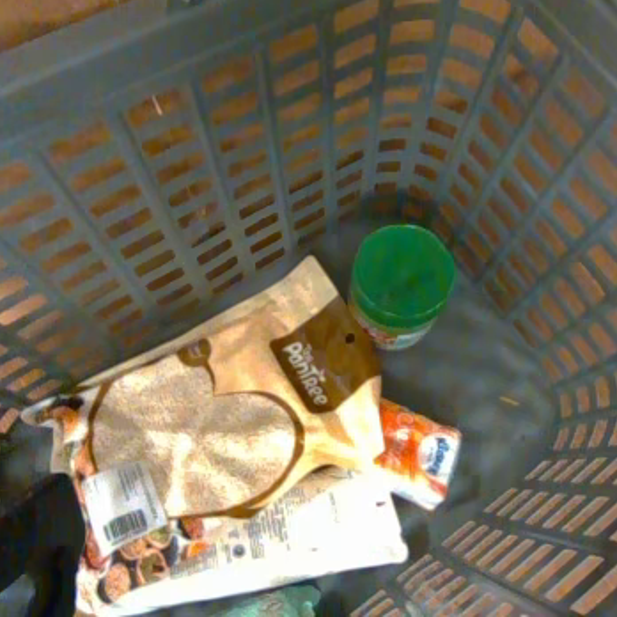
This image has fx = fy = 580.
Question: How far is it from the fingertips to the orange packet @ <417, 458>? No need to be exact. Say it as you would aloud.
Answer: two hundred ninety-nine millimetres

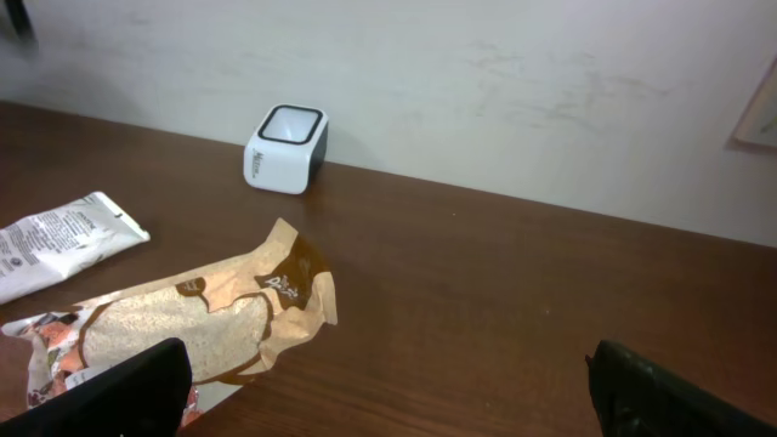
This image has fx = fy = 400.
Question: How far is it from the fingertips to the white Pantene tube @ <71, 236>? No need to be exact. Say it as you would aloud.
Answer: three hundred eighty-one millimetres

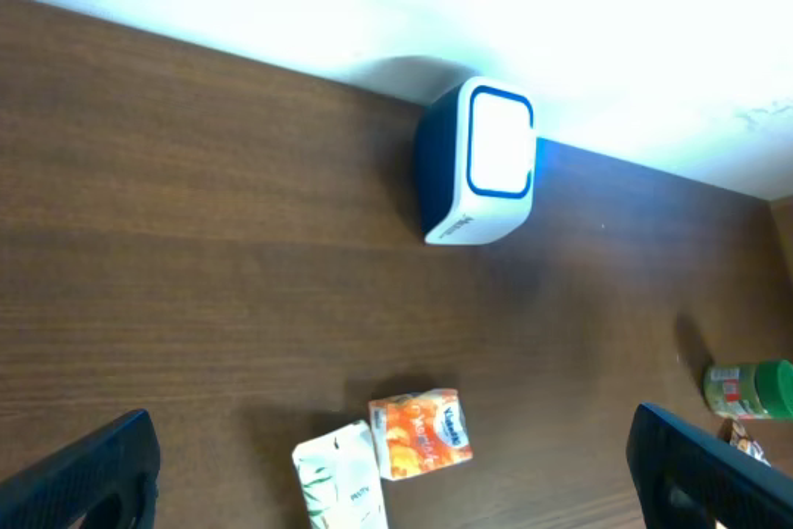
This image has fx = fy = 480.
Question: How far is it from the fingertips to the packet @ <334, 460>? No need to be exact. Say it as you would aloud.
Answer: two hundred twenty-four millimetres

